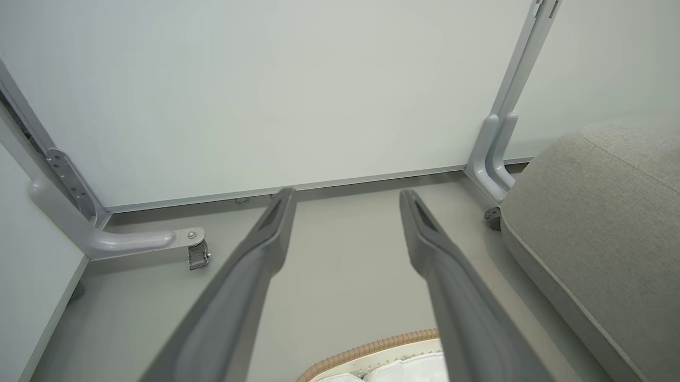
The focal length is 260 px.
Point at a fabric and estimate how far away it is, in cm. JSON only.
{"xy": [591, 205], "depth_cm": 37.1}
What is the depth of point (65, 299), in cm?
39.6
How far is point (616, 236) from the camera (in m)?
0.341
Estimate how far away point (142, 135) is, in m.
0.478
